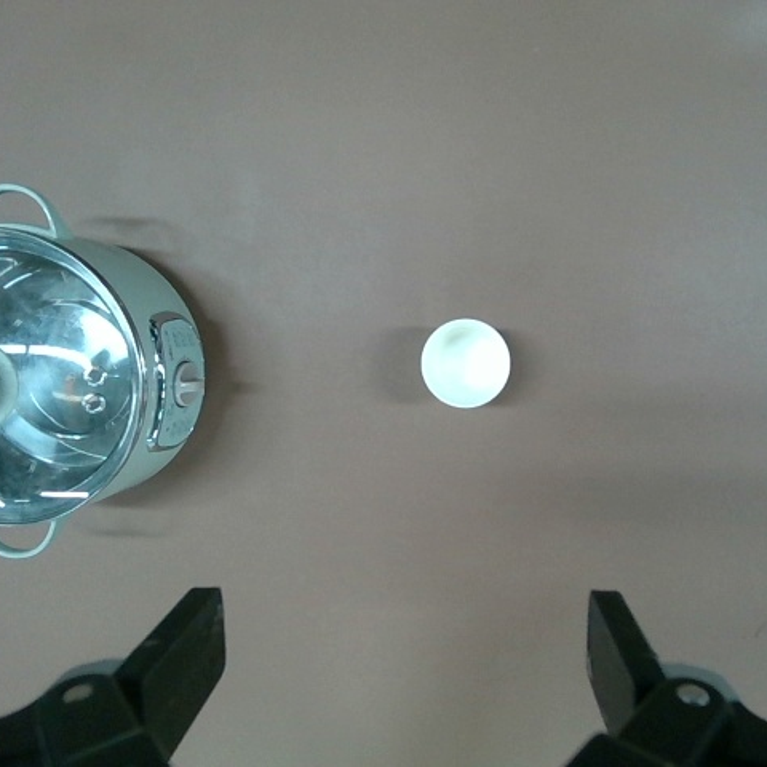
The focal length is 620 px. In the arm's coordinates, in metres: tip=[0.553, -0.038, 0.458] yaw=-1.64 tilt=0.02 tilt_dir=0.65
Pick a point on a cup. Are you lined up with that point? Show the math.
Cup: at (465, 358)
Going straight down, the gripper lands at: (442, 420)
Error right in the image ≈ 0.024 m
Error up in the image ≈ 0.063 m
Image right, in the arm's axes = (cos(yaw), sin(yaw)) = (cos(-1.64), sin(-1.64)) = (-0.069, -0.998)
Image up, in the arm's axes = (-sin(yaw), cos(yaw)) = (0.998, -0.069)
Move = error right * image right + error up * image up = 0.024 * (-0.069, -0.998) + 0.063 * (0.998, -0.069) = (0.061, -0.028) m
New position = tip + move = (0.553, -0.038) + (0.061, -0.028) = (0.614, -0.066) m
Distance to move = sqrt(0.061^2 + (-0.028)^2) = 0.067 m
Lined up (within 0.02 m)? 0.067 >= 0.02, so no
